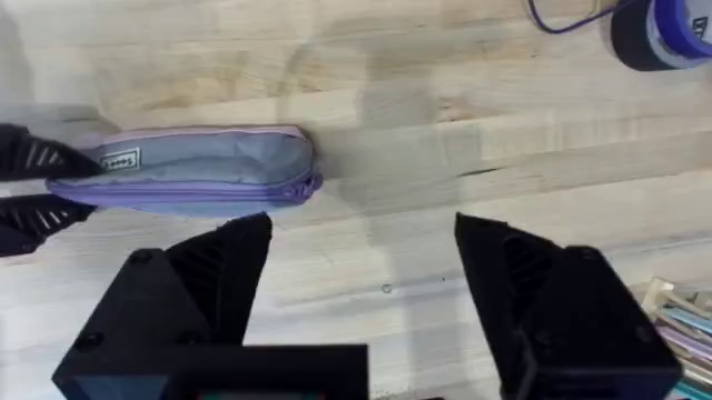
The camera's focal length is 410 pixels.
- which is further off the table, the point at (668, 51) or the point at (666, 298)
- The point at (668, 51) is higher.
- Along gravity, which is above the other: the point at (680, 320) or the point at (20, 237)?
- The point at (20, 237) is higher.
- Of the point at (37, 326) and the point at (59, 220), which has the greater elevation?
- It's the point at (59, 220).
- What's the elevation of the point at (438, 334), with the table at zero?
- Its height is 0.0 cm.
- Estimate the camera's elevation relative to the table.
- The camera is at 42.0 cm.
